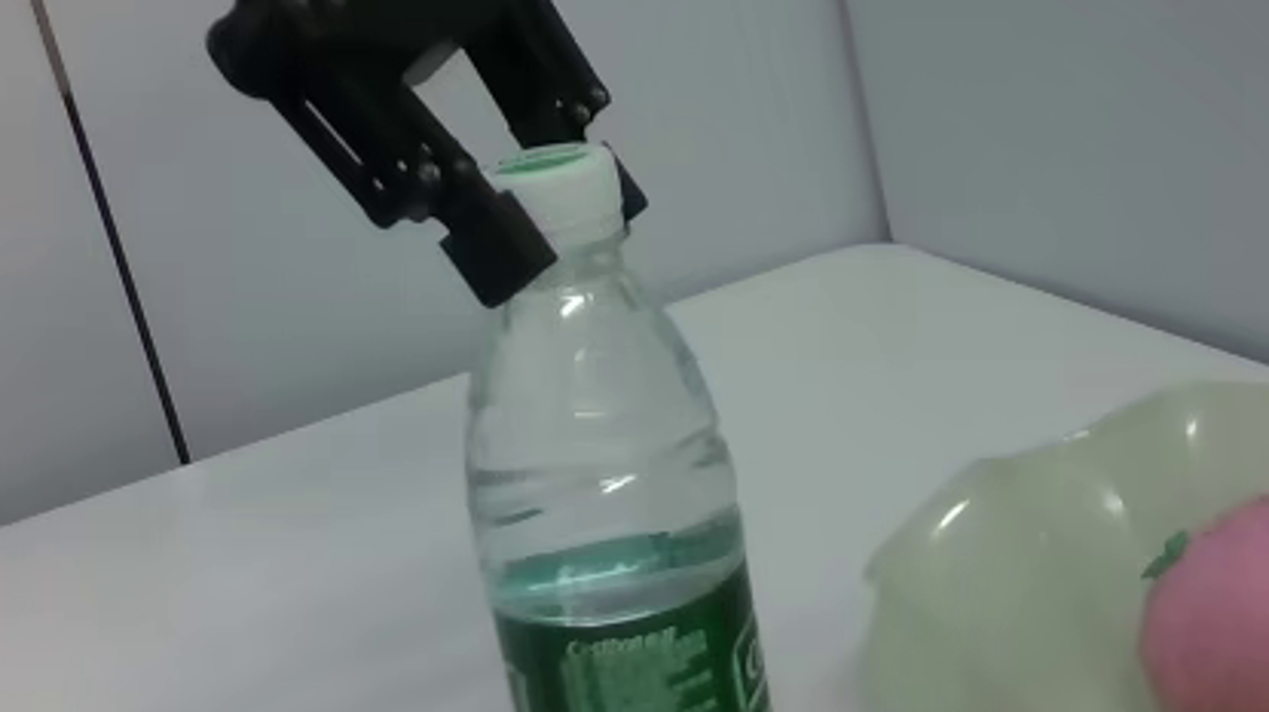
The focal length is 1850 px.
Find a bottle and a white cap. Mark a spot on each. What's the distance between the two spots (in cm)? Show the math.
Bottle: at (600, 466), depth ≈ 40.4 cm
White cap: at (567, 187), depth ≈ 39.7 cm
Gap across the image ≈ 6.1 cm
Depth gap = 40.4 − 39.7 = 0.7 cm
Total distance = √(gap across the image² + depth gap²) = √(6.1² + 0.7²) = 6.1 cm
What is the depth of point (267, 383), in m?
0.855
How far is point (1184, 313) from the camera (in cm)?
72.4
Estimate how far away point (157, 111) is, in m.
0.809
